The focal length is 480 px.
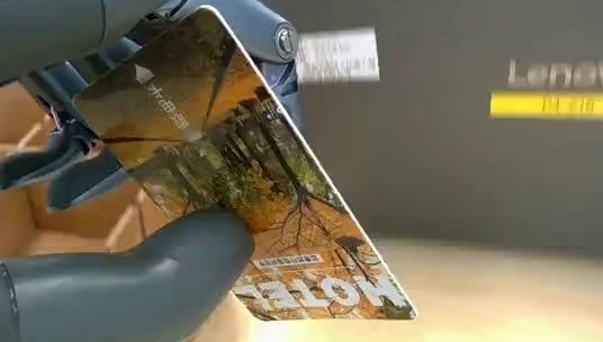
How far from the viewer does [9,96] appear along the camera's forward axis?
29.0cm

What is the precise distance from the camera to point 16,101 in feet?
0.950

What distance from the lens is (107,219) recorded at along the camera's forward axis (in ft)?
0.831

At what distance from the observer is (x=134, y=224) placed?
0.201m
